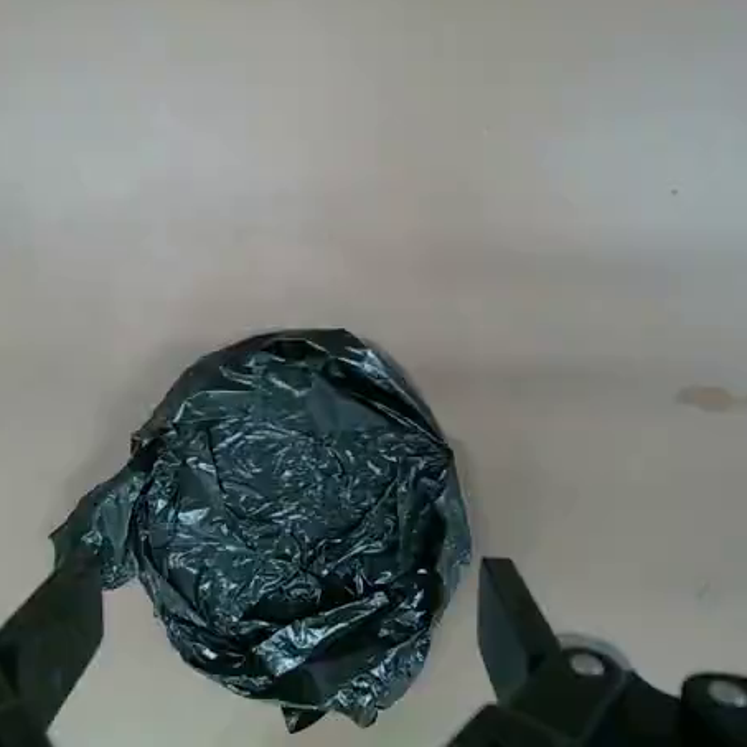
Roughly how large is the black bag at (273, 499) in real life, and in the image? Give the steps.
Actual size ≈ 32.1 cm
Endpoints: (158, 406), (431, 627)
Apparent size = √((431 - 158)² + (627 - 406)²) = 351 px
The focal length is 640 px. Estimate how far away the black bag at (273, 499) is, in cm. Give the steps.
Distance from the camera = focal length × actual size / apparent size = 640 × 32.1 / 351 = 58.5 cm
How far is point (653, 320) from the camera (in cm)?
57.2
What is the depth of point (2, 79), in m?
0.533
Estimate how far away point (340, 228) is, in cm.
55.7
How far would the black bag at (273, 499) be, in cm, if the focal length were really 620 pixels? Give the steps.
Distance from the camera = focal length × actual size / apparent size = 620 × 32.1 / 351 = 56.7 cm
